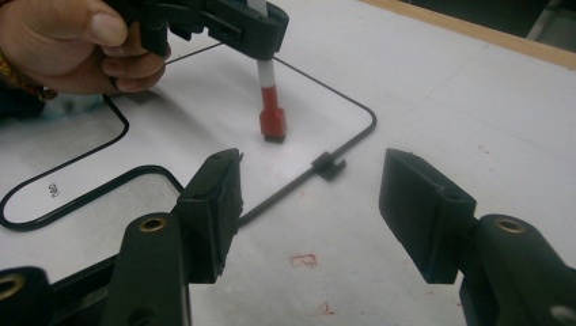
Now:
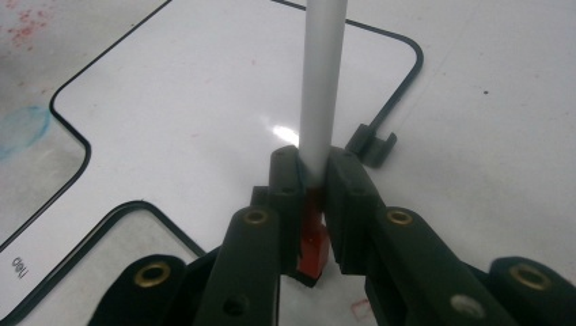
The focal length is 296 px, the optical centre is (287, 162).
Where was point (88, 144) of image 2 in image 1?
[128, 123]
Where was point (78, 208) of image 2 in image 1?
[108, 162]
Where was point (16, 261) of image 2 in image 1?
[52, 186]
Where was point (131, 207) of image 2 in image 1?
[150, 169]
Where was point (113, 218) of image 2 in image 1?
[134, 173]
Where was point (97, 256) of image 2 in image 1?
[115, 195]
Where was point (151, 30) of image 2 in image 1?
[193, 62]
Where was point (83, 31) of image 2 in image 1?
hidden
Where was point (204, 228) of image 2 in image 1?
hidden
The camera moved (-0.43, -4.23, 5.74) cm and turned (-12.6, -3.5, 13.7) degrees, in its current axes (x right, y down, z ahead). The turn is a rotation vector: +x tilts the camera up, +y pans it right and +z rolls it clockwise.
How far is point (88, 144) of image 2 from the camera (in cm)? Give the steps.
In image 1: (128, 123)
Lens distortion: small
With the camera's turn undone = (128, 123) rotated by (12.6, 3.5, -13.7) degrees = (132, 95)
Parallax in y = 95 - 144 = -49 px
Pixels from centre = 95 - 162 = -67 px
Depth = (focal length * move down - pixels from centre * move ahead) / parallax = (296 * (-4.23) - (-67) * 5.74) / (-49) = (-1252.08 - (-384.58)) / (-49) = -867.5 / (-49) = 17.7 cm
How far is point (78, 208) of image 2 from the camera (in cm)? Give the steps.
In image 1: (108, 162)
Lens distortion: small
With the camera's turn undone = (108, 162) rotated by (12.6, 3.5, -13.7) degrees = (128, 137)
Parallax in y = 137 - 208 = -71 px
Pixels from centre = 137 - 162 = -25 px
Depth = (focal length * move down - pixels from centre * move ahead) / parallax = (296 * (-4.23) - (-25) * 5.74) / (-71) = (-1252.08 - (-143.5)) / (-71) = -1108.58 / (-71) = 15.6 cm
